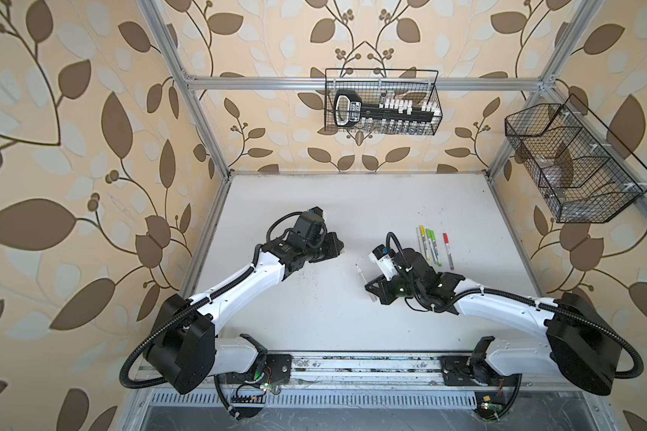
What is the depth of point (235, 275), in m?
0.516
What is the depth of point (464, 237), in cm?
102.0
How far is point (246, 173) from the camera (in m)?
1.255
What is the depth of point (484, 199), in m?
1.154
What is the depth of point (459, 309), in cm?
58.4
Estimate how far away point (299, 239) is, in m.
0.643
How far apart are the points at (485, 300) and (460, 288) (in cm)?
5.8
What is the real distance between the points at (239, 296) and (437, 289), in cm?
41.2
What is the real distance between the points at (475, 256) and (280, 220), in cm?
67.5
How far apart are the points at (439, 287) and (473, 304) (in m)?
0.080
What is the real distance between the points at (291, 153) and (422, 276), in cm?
79.0
